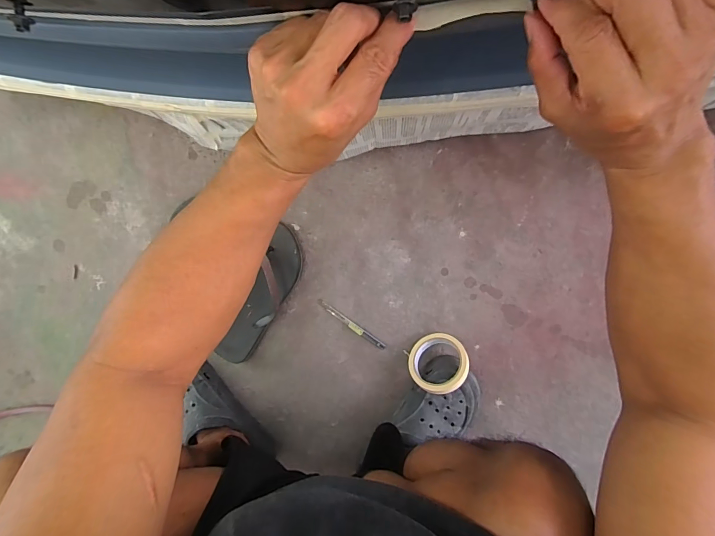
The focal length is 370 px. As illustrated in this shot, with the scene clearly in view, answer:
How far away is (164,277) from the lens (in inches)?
10.61

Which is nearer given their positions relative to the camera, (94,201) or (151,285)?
(151,285)

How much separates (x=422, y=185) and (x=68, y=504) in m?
0.565

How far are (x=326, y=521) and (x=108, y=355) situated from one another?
0.211 meters

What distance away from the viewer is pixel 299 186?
0.954 ft

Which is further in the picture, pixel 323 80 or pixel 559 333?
pixel 559 333

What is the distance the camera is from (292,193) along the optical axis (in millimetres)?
291

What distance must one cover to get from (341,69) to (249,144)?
0.304 feet

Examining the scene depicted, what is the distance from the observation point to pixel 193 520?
1.313 feet

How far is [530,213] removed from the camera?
0.610 m

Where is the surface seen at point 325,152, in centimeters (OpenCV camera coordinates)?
(-2.2, -8.1, 26.2)

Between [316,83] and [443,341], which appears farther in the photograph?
[443,341]

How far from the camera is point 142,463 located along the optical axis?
0.751ft

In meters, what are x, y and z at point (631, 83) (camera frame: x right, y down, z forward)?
(0.143, -0.097, 0.194)

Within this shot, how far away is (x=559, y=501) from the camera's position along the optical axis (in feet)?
0.956

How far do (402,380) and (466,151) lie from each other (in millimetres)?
412

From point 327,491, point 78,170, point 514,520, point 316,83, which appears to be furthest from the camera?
point 78,170

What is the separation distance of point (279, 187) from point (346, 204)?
0.369 meters

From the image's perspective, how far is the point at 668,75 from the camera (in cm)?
19.0

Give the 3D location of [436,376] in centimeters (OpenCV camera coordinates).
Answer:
(13.0, 18.0, 61.6)

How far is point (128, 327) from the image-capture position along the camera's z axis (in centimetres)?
26.1

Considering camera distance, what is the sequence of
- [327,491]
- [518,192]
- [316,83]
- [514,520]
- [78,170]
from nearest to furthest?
[316,83] → [514,520] → [327,491] → [518,192] → [78,170]

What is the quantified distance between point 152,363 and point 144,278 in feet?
0.201
